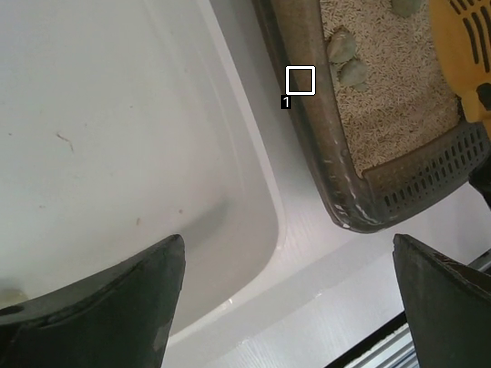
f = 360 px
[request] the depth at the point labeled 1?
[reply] Around 293 mm.
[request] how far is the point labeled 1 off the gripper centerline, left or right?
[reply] 9 mm right.
